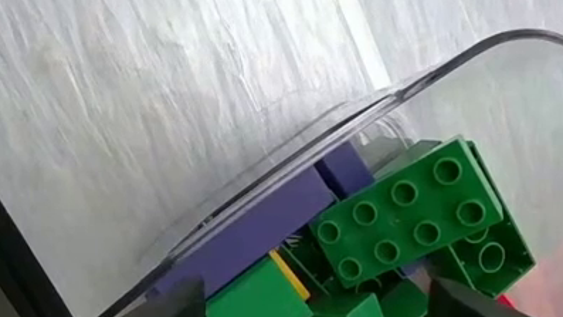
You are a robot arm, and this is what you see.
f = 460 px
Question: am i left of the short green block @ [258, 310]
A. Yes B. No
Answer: B

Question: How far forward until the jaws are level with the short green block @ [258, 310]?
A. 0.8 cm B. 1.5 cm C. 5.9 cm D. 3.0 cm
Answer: C

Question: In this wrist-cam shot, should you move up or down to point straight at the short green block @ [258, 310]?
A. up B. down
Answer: B

